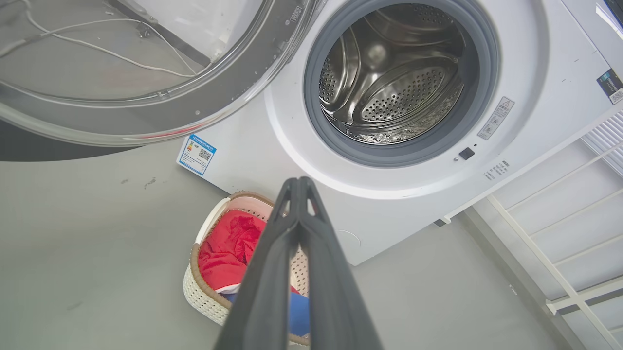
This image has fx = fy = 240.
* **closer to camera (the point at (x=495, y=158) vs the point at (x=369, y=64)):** point at (x=495, y=158)
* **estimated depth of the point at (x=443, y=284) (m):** 1.002
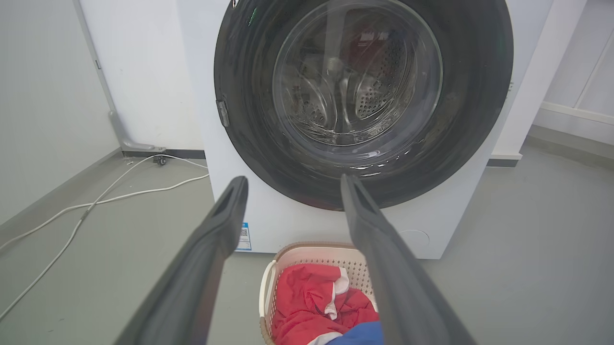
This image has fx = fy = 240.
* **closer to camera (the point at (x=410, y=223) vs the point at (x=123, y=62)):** point at (x=410, y=223)
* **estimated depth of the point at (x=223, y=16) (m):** 0.358
